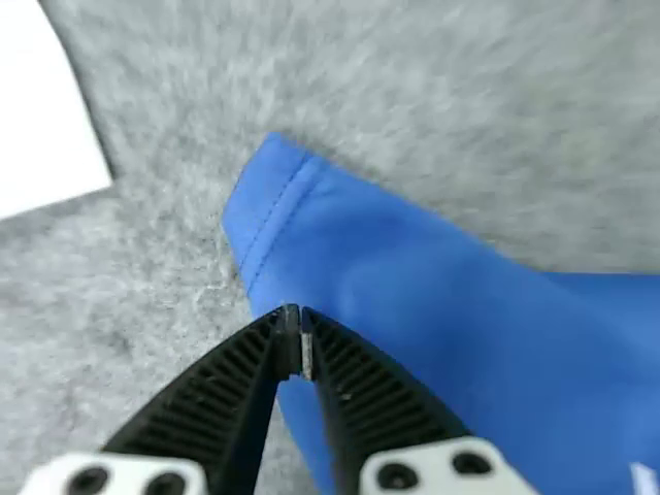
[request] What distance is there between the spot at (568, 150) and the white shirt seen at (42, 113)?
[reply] about 6.5 inches
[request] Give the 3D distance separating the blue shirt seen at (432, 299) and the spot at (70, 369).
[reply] about 5.0 inches
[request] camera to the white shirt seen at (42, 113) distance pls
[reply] about 5.5 inches
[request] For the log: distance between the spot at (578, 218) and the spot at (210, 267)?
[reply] about 5.0 inches
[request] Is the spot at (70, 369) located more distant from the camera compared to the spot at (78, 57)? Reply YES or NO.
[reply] YES
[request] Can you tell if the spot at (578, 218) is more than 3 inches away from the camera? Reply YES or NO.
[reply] YES
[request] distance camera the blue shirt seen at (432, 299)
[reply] about 6.1 inches
